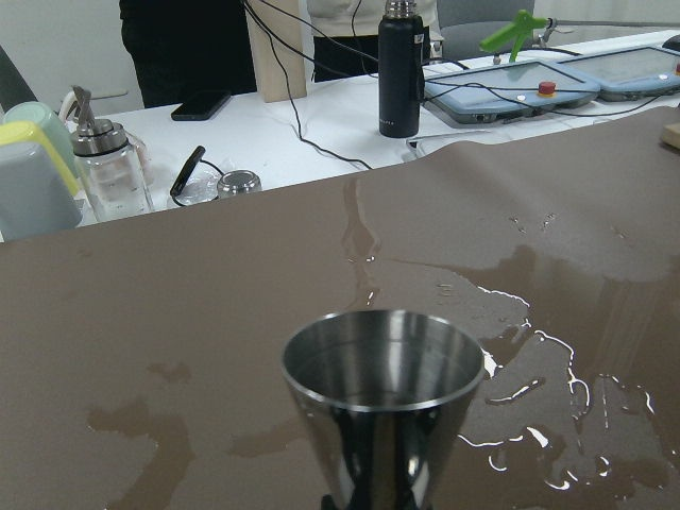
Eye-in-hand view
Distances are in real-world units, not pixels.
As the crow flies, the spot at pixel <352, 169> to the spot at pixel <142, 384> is 52.9 centimetres.
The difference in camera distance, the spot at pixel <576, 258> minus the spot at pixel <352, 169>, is -38.6 centimetres.
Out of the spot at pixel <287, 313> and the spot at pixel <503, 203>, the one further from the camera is the spot at pixel <503, 203>.
